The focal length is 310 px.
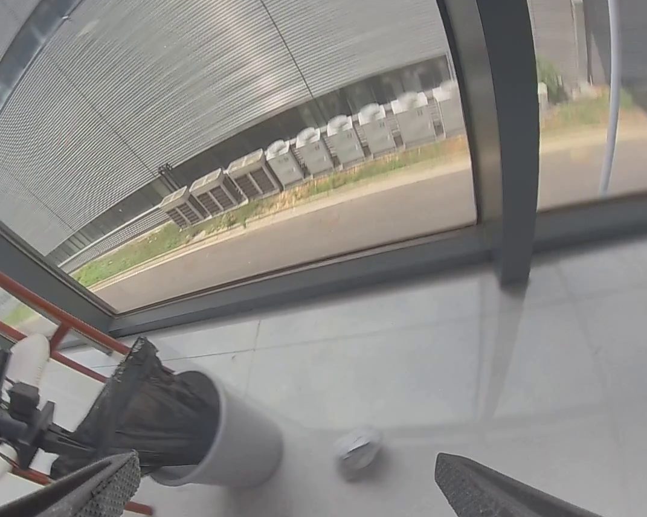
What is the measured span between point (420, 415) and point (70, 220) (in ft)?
3.637

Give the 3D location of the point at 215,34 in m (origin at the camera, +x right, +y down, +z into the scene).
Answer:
(-0.177, -0.401, 0.479)

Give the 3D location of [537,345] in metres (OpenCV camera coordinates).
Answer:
(0.431, 0.158, 0.548)

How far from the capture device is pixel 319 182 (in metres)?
0.717

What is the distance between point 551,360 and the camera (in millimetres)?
517

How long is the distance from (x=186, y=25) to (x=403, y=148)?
472 millimetres

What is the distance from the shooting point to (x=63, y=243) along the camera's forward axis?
2.894ft

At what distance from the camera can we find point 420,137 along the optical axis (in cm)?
61.9

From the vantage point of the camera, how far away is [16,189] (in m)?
0.717

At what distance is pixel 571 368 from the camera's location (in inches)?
19.25

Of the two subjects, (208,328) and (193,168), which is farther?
(208,328)

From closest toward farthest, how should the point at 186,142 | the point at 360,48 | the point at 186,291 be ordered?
1. the point at 360,48
2. the point at 186,142
3. the point at 186,291

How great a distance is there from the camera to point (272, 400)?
27.53 inches

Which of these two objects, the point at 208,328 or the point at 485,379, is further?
the point at 208,328

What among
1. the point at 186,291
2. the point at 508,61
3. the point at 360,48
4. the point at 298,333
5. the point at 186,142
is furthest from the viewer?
the point at 186,291

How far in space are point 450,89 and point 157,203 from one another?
0.727m

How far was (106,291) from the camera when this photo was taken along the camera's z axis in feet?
3.572

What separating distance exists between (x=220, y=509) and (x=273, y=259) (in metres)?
0.677

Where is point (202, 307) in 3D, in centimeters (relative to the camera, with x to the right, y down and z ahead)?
(-40.0, 15.4, 97.5)

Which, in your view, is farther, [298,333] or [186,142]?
[298,333]

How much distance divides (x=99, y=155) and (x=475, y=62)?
2.624ft

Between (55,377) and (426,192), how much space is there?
1.892 meters

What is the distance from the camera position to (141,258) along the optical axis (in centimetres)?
93.5
